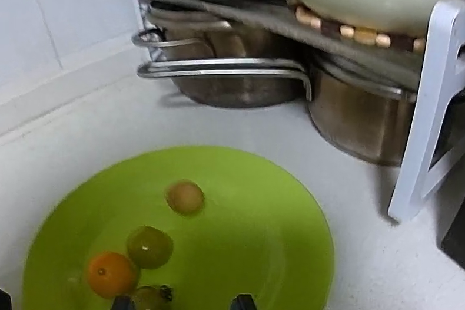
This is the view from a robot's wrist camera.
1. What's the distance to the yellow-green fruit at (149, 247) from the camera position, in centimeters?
About 24.0 cm.
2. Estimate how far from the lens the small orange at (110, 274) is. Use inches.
9.1 in, roughly.
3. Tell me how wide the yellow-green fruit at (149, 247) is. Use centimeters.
It measures about 3.1 cm.
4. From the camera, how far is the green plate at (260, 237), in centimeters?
Roughly 25.3 cm from the viewpoint.
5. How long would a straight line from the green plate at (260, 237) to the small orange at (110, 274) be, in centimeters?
About 10.7 cm apart.
